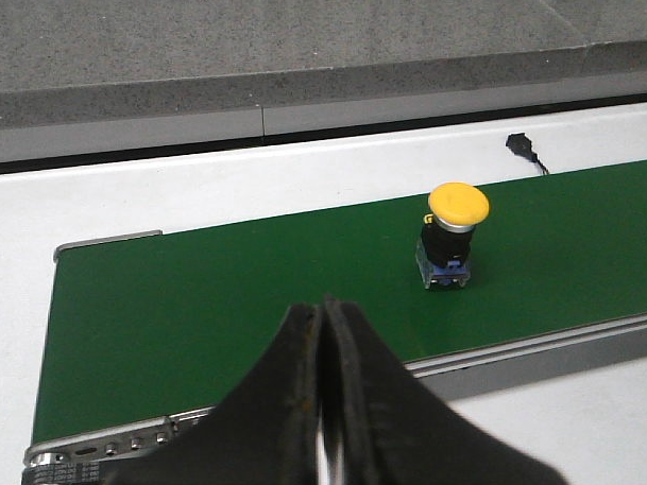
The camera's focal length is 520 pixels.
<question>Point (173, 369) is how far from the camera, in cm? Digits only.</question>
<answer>33.2</answer>
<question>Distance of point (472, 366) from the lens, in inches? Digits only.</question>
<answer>14.0</answer>
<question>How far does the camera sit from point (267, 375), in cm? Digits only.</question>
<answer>8.4</answer>
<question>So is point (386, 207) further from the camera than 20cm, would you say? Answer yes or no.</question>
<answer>Yes.</answer>
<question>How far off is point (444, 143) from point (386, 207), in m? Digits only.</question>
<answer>0.212</answer>
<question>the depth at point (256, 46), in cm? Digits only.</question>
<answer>55.8</answer>
